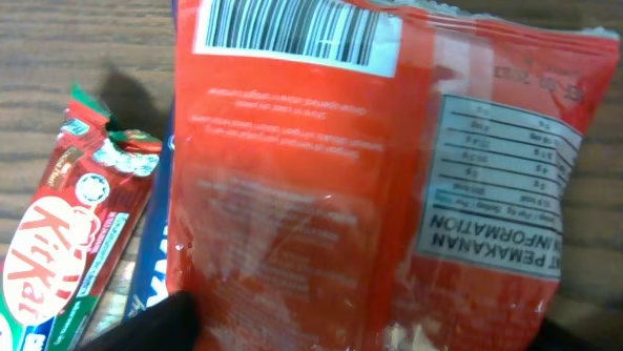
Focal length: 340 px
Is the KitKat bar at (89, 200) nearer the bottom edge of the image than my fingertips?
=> No.
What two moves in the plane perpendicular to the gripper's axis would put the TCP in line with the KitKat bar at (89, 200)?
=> You'd move 2.9 inches left and 1.0 inches up.
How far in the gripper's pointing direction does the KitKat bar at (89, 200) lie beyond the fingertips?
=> Estimated 0.8 inches.
